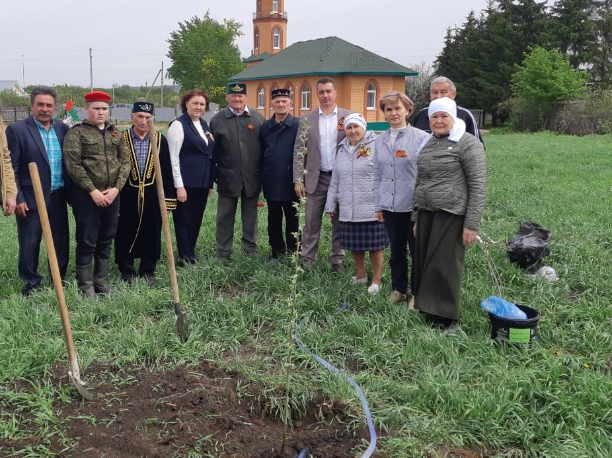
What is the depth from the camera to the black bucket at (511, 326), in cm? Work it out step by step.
Edge pixels: (489, 318), (539, 318)
Actual span across the line of sight ≈ 35.4 cm
Span in the image = 539 - 489 = 50 px
Focal length ≈ 540 px
Distance from the camera = focal length × actual span / span in the image = 540 × 35.4 / 50 = 382.3 cm
